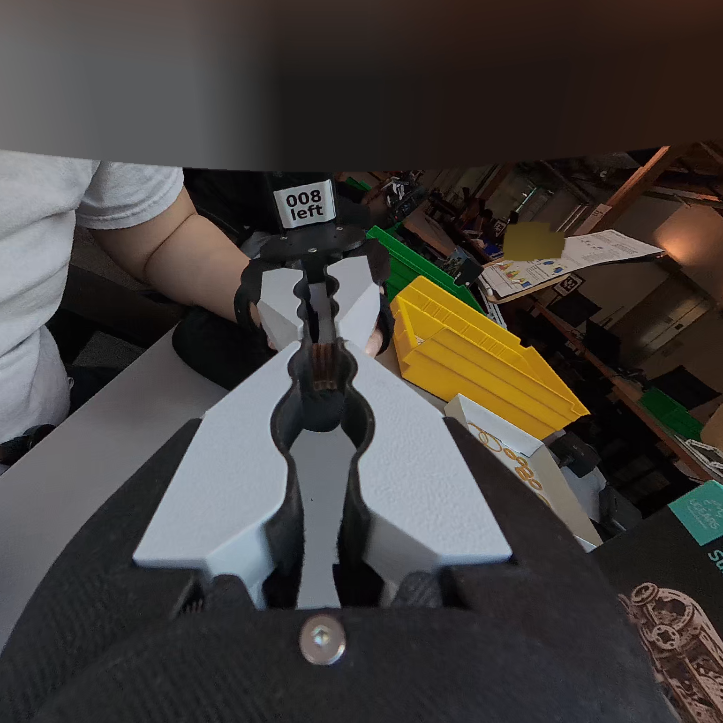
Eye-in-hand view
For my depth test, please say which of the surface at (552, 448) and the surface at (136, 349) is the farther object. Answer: the surface at (136, 349)
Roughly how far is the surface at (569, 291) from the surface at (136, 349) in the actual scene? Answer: about 506.6 centimeters
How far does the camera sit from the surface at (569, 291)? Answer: about 497.8 centimeters
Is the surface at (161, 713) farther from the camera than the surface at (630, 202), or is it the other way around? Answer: the surface at (630, 202)
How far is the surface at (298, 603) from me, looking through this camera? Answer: about 22.2 centimeters
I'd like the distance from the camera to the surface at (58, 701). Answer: about 4.0 centimeters
